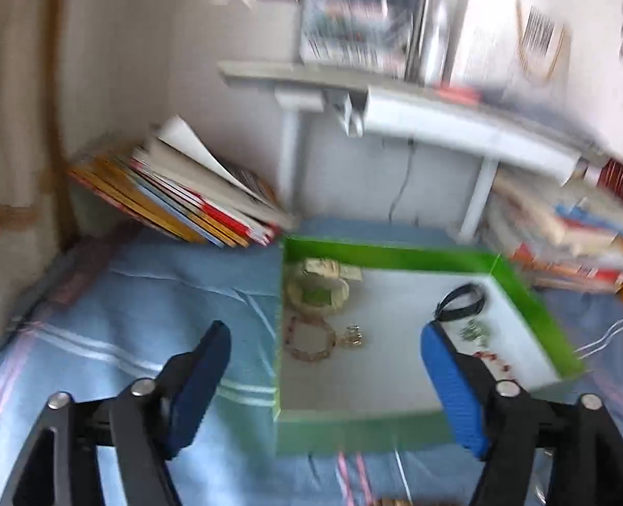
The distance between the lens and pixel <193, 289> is 342mm.
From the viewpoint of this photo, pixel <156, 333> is 279mm away.
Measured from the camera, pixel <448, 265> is 359mm away.
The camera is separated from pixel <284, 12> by 380mm.
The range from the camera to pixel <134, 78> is 402mm.
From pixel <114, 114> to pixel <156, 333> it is 374mm.
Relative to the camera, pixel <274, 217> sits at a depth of 419mm.
